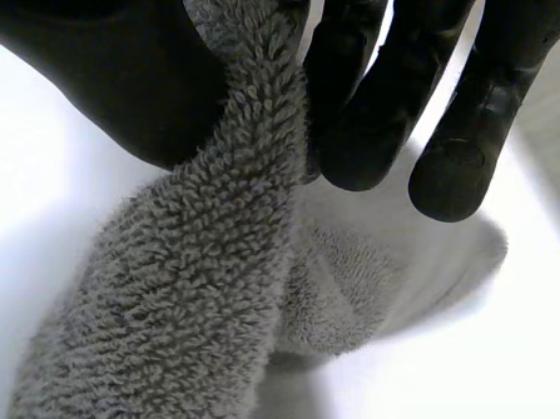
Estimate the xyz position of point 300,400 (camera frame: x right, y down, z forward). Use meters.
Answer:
(0.010, 0.099, 0.252)

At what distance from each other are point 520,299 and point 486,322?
72 millimetres

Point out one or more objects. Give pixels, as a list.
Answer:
- towel (232, 238)

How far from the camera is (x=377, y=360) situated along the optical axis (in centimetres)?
29.4

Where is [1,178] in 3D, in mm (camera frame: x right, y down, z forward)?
(-119, -13, 213)

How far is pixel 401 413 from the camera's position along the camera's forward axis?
0.29 metres

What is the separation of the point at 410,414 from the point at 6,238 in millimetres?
236

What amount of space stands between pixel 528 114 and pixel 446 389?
0.45 meters

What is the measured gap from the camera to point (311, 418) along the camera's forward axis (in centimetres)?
25.1

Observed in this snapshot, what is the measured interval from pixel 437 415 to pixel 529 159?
1.394ft

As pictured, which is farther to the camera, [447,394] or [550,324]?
[550,324]

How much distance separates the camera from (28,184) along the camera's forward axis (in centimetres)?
21.6

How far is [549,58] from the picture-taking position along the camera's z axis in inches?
23.96

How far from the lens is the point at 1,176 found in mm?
213

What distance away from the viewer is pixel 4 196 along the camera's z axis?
0.688ft

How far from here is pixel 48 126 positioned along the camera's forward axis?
0.757ft
